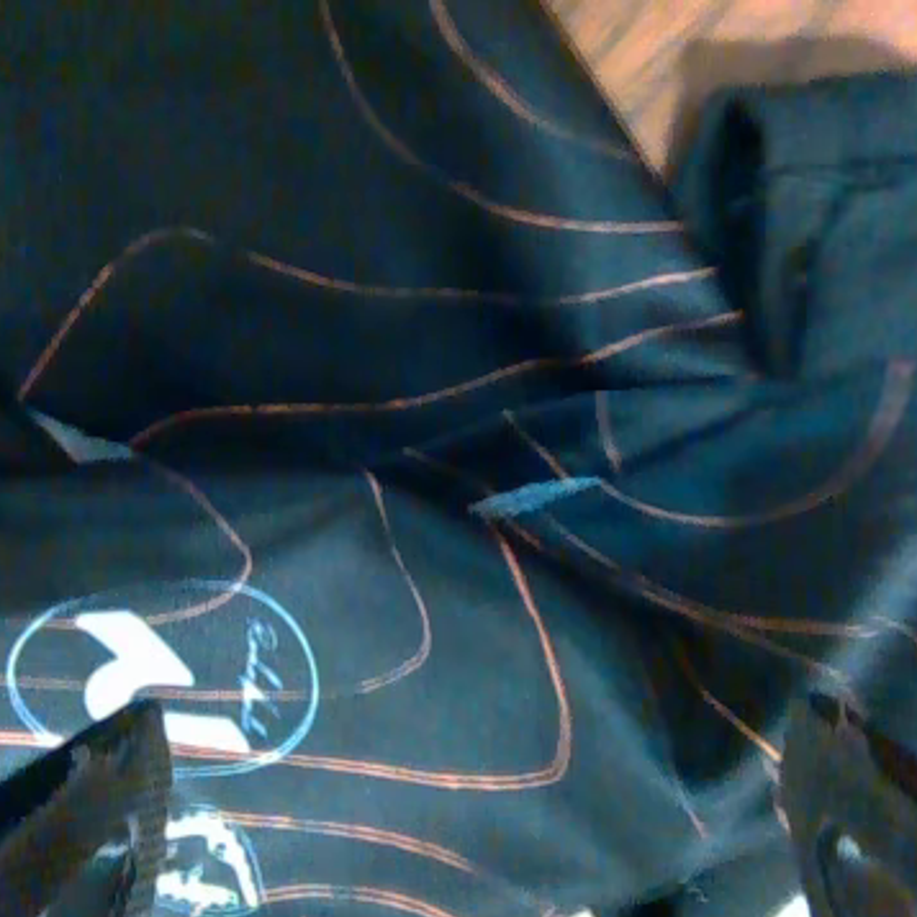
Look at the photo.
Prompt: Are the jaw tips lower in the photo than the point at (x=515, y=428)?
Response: Yes

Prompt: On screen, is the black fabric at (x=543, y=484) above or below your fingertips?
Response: Above

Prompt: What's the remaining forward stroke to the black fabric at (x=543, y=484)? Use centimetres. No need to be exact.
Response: ~5 centimetres

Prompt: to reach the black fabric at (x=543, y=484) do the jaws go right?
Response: Yes

